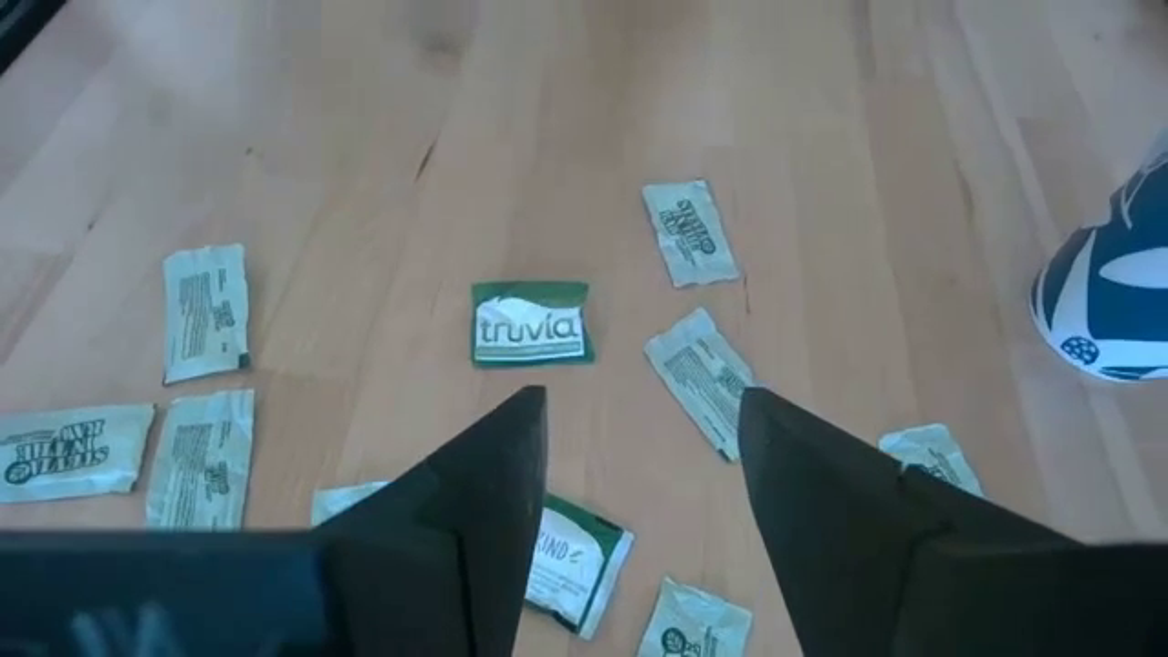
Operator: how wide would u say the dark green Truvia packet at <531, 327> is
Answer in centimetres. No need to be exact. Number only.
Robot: 5
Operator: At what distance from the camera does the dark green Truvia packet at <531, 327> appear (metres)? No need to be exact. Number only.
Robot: 0.26
